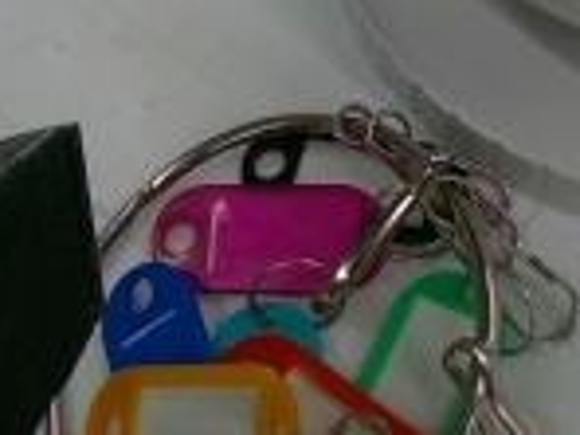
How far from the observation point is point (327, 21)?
0.637 feet

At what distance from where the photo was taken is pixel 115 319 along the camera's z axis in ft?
0.559

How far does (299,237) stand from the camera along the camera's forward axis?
16.8cm

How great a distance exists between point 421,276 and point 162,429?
54 mm

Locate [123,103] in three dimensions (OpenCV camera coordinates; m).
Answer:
(-0.036, -0.026, 0.195)

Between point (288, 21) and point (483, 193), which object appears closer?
point (483, 193)

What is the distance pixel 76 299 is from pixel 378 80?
0.367 feet

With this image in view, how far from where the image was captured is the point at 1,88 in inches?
8.00

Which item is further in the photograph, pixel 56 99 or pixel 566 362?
pixel 56 99

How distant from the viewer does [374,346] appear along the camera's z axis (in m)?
0.162

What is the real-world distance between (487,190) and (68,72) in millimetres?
100

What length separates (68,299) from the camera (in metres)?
0.087

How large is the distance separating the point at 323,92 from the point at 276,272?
0.044 m

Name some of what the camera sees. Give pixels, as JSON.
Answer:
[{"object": "key ring", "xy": [291, 338]}]

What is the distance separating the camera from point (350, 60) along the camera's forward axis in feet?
0.620

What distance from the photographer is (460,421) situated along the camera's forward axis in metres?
0.150

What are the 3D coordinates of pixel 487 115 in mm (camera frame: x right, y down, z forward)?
(39, -20, 162)
